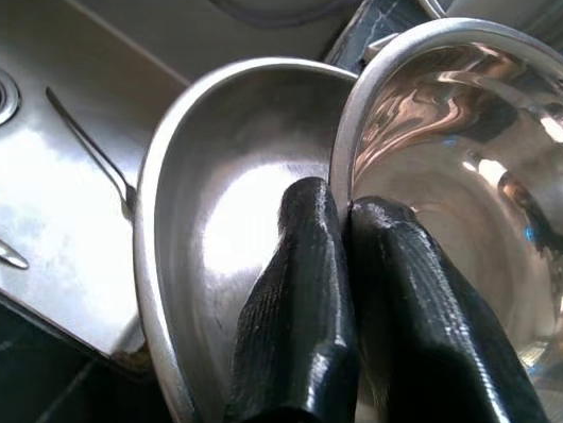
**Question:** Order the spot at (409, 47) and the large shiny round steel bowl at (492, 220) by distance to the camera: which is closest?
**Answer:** spot at (409, 47)

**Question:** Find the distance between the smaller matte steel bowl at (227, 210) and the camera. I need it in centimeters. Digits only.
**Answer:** 15

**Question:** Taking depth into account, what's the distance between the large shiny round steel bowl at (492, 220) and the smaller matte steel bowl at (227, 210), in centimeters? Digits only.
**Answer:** 10

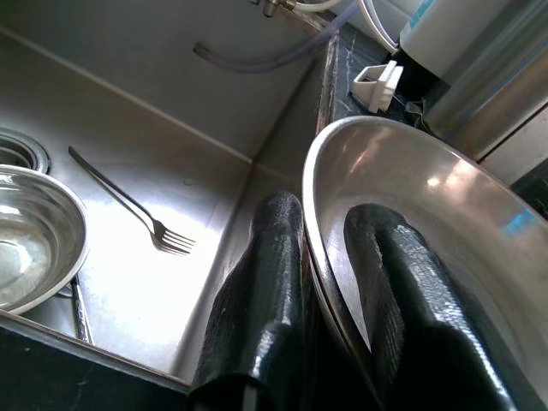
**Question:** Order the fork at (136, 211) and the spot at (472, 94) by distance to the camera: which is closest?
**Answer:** spot at (472, 94)

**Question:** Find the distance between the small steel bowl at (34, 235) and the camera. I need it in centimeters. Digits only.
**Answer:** 33

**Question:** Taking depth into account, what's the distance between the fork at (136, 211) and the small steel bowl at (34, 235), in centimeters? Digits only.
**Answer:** 11

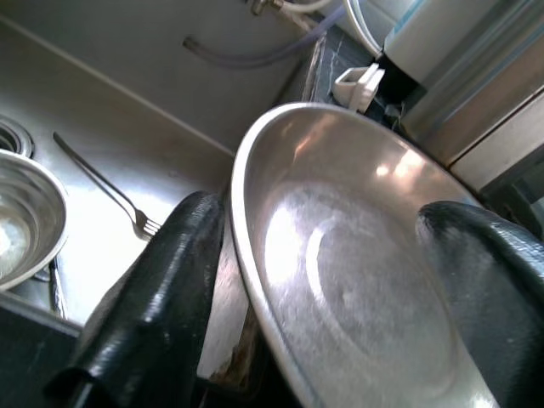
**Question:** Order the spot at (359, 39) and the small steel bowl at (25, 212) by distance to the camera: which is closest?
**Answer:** small steel bowl at (25, 212)

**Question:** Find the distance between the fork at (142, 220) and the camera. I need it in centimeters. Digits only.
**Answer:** 41

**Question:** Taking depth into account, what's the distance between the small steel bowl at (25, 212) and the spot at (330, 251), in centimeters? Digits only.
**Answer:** 32

